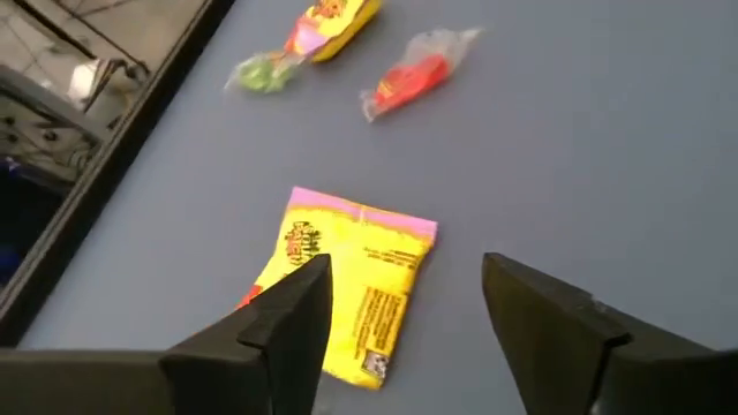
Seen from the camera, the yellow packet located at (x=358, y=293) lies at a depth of 16.5 cm.
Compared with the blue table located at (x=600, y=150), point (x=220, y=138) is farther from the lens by 12.1 cm.
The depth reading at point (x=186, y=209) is 25.6 cm.
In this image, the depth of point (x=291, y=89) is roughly 27.2 cm.
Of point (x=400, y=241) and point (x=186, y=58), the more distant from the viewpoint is point (x=186, y=58).
